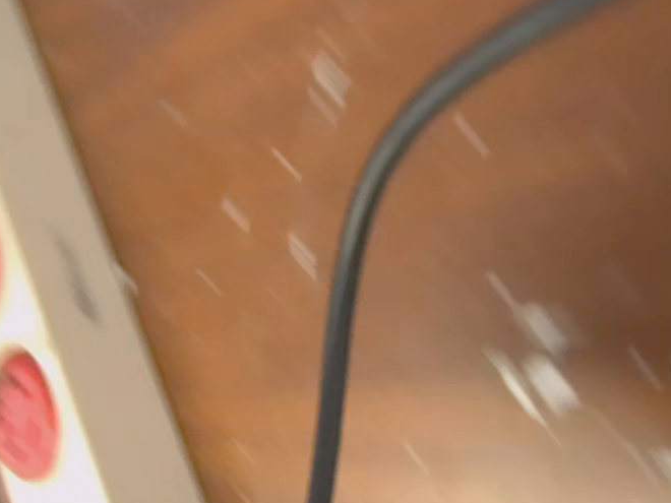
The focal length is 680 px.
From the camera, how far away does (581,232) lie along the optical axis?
0.119 metres

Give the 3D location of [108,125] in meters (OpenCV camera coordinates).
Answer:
(-0.062, -0.031, 0.180)

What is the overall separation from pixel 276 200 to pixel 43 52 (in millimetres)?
90

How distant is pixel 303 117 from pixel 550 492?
84mm

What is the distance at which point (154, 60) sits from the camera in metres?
0.167

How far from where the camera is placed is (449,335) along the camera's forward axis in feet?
0.445

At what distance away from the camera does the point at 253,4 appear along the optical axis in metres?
0.148

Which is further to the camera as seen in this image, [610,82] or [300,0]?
[300,0]

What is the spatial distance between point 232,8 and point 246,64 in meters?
0.012

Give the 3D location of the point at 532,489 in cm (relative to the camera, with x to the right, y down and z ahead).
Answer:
(3.6, 4.2, 13.1)

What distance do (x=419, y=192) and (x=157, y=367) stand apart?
0.091m

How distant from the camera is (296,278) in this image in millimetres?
153

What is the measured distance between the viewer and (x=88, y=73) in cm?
18.0

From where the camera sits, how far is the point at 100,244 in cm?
18.5

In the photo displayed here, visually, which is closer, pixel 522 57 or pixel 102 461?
pixel 522 57

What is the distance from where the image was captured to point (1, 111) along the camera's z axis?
178 mm

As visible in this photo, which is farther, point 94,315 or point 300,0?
point 94,315
